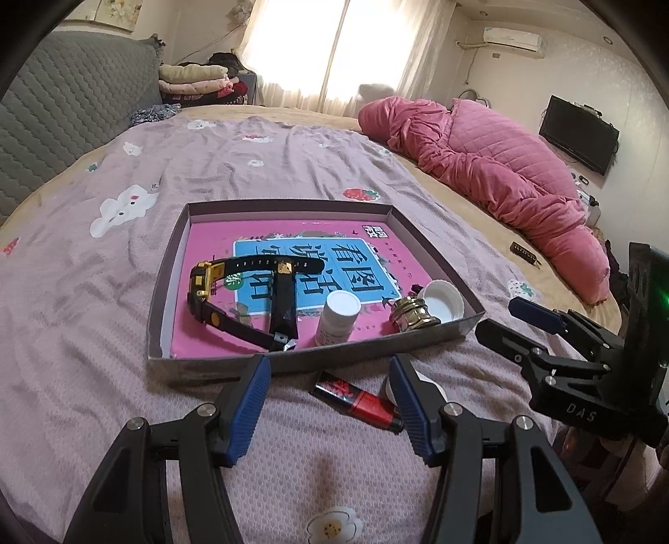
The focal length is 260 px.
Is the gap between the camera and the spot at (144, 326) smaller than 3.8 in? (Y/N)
N.

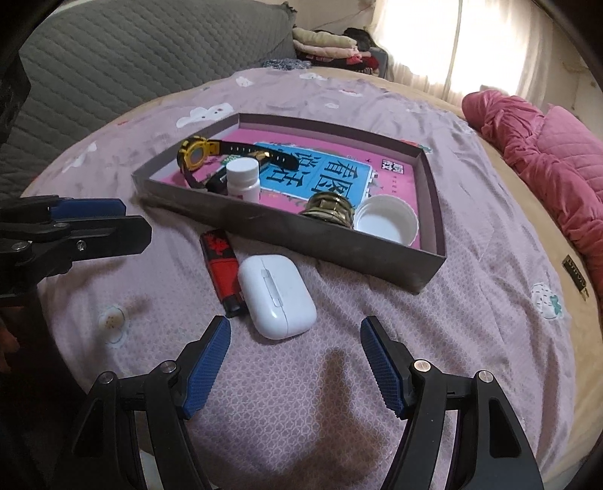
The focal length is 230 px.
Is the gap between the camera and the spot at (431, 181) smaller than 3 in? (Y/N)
N.

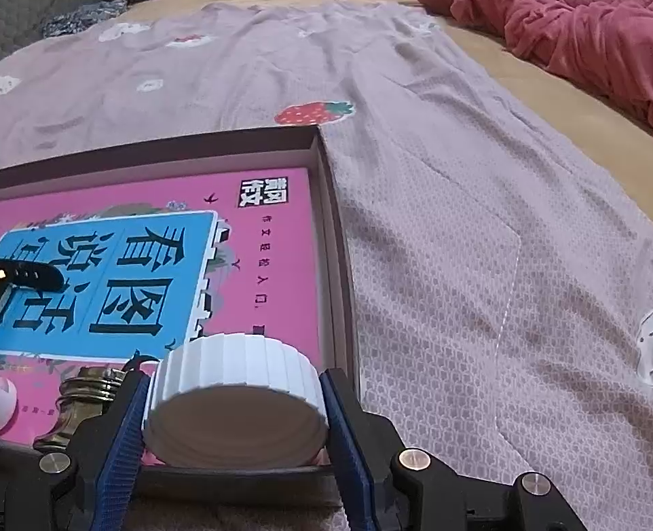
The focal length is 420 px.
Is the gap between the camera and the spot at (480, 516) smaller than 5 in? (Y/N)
Y.

